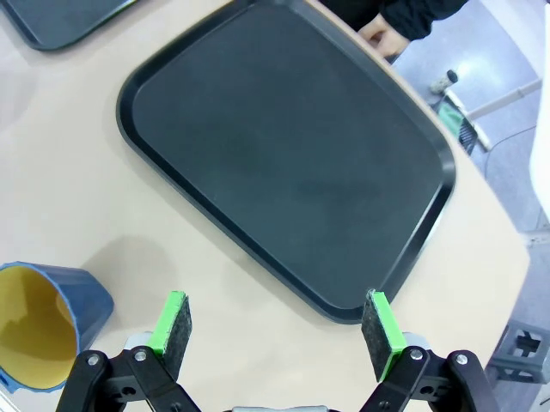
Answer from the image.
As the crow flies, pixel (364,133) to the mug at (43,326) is 36.4 cm.
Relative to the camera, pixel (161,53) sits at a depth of 27.0 cm.
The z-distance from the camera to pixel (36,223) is 23.3 cm.
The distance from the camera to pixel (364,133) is 32.8 cm.
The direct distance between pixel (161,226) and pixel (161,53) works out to 17.2 cm.
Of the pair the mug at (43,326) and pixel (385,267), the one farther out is pixel (385,267).
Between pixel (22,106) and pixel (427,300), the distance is 50.9 cm.
